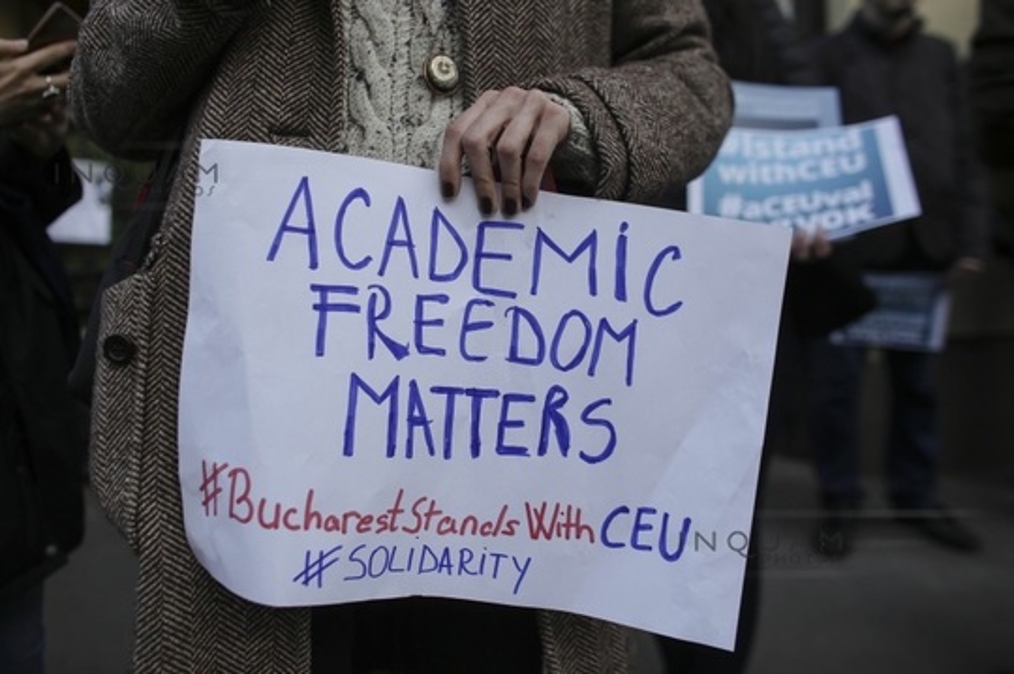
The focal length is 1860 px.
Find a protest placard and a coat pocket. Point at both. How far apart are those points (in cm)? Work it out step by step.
Protest placard: pixel (472, 395), depth ≈ 129.9 cm
Coat pocket: pixel (121, 400), depth ≈ 129.9 cm
Gap in the image plane ≈ 24.5 cm
Depth gap = 129.9 - 129.9 = 0.0 cm
Total distance = √(gap in the image plane² + depth gap²) = √(24.5² + 0.0²) = 24.5 cm
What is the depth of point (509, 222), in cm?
129.9
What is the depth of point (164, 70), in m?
1.31
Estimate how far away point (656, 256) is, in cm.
133.2
